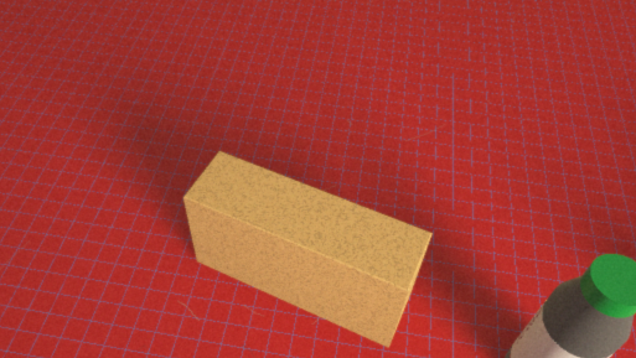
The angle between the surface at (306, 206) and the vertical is 90 degrees.
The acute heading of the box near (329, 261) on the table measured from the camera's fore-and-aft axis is 69 degrees.
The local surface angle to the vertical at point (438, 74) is 90 degrees.
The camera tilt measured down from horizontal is 50 degrees.
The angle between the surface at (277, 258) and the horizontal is 90 degrees.
